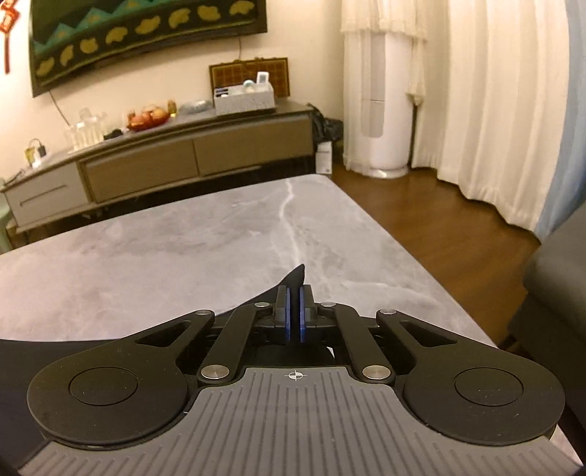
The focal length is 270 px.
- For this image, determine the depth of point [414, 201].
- Approximately 1.32 m
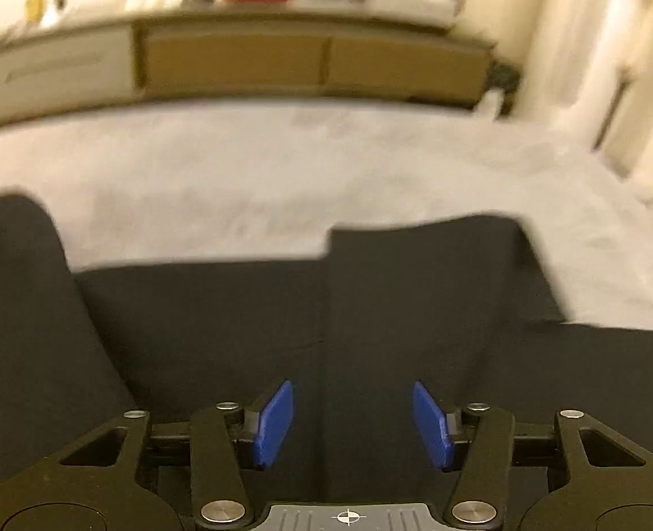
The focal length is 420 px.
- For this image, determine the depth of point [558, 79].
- Approximately 1.35 m
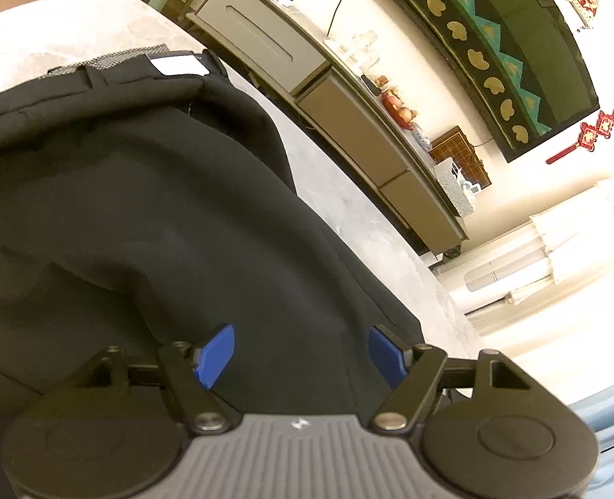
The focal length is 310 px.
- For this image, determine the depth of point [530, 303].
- Approximately 1.65 m
